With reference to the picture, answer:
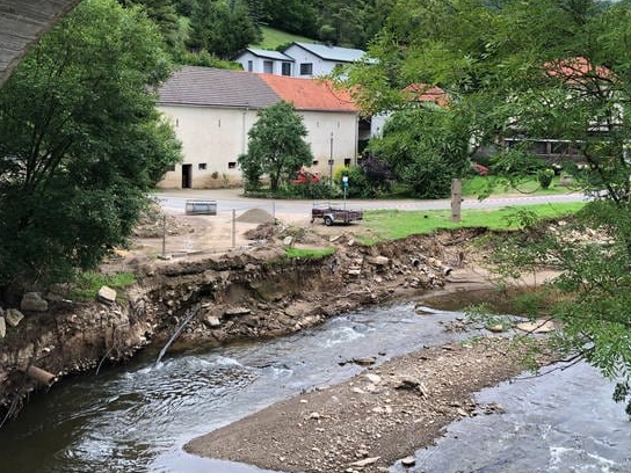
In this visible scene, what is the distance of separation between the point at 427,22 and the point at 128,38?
880cm

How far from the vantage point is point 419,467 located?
35.7 feet

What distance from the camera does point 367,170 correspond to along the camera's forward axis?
1417 inches

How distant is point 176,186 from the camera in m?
37.6

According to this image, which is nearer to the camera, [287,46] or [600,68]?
[600,68]

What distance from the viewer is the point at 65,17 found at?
13751 mm

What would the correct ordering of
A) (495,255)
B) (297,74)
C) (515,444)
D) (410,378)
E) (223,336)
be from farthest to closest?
(297,74)
(223,336)
(410,378)
(515,444)
(495,255)

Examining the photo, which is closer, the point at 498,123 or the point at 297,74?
the point at 498,123

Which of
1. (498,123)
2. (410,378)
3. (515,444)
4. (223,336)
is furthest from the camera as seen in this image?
(223,336)

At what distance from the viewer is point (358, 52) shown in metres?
58.5

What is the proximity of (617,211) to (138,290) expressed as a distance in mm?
13564

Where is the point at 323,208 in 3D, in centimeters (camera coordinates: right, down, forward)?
(34, -122, 2784)

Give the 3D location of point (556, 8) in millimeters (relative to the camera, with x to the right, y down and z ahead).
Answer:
(2493, -2362, 6564)

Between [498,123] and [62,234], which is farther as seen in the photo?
[62,234]

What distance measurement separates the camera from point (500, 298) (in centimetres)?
2201

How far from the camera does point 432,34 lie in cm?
790

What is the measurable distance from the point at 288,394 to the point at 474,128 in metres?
8.75

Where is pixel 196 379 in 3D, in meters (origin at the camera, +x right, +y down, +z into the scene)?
(-2.67, 3.24, 14.87)

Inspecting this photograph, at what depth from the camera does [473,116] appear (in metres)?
6.81

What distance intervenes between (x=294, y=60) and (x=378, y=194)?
25.0 metres

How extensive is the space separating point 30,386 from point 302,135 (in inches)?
904

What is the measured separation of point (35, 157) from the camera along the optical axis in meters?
14.6

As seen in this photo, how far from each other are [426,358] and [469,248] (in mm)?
10729
